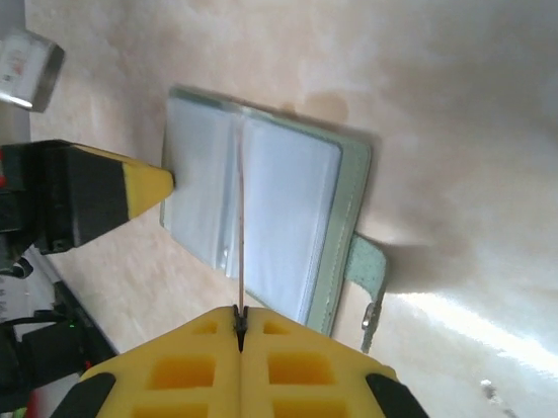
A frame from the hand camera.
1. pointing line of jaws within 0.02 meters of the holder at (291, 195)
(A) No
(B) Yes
A
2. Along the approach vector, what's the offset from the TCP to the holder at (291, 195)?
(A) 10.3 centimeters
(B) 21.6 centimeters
A
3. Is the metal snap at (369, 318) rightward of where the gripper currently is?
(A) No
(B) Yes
B
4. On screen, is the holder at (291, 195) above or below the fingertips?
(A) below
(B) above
B
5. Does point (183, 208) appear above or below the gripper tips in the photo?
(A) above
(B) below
A
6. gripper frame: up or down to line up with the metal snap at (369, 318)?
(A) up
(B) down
B
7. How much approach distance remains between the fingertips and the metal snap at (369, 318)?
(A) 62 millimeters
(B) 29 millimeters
A
